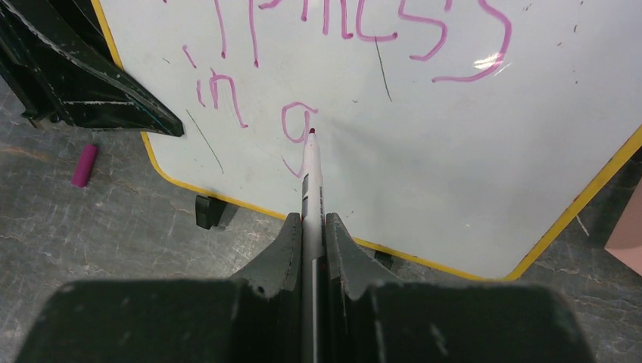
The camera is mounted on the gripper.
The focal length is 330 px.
Which is nearer in depth, the point at (x=62, y=185) or the point at (x=321, y=321)?
The point at (x=321, y=321).
As seen in the photo, which lies farther from the camera: the point at (x=375, y=197) or the point at (x=347, y=76)?
The point at (x=375, y=197).
I'm wondering how far the point at (x=396, y=175) is from the point at (x=321, y=321). Measure in cm. Round it.
14 centimetres.
Depth-wise, the point at (x=474, y=213) or the point at (x=305, y=334): which comes first?
The point at (x=305, y=334).
need distance the point at (x=62, y=185) to the point at (x=305, y=334)
Measure in cm. Round it.
35 centimetres.
Measure the point at (x=375, y=197) to the point at (x=347, y=76), straight line. Measure in cm. Round it.
9 centimetres.
distance from camera to the point at (x=396, y=175) in cm? Round it.
22 centimetres.
